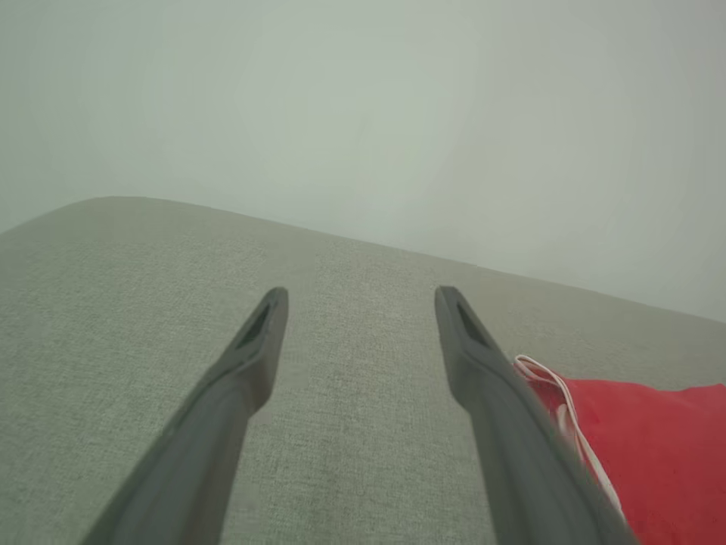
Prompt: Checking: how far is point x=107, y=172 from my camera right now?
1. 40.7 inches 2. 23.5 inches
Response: 2. 23.5 inches

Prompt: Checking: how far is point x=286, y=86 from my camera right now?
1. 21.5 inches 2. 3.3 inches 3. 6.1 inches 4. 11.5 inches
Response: 1. 21.5 inches

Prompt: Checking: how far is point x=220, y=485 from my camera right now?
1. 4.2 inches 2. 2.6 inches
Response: 2. 2.6 inches

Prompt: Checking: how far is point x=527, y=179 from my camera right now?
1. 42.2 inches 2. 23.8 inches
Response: 2. 23.8 inches

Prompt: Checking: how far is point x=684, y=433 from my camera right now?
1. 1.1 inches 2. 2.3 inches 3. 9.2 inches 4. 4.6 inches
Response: 3. 9.2 inches

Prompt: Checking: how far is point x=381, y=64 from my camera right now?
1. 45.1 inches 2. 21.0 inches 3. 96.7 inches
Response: 2. 21.0 inches

